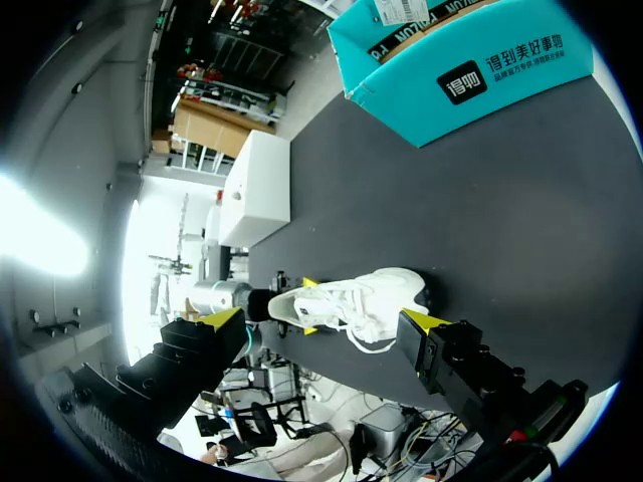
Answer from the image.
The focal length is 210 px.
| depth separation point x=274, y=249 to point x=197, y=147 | 121.3 inches |
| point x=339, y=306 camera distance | 11.0 inches |
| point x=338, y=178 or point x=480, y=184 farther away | point x=338, y=178 |
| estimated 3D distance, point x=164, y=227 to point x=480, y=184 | 200.8 inches |
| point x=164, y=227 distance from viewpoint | 146.8 inches |
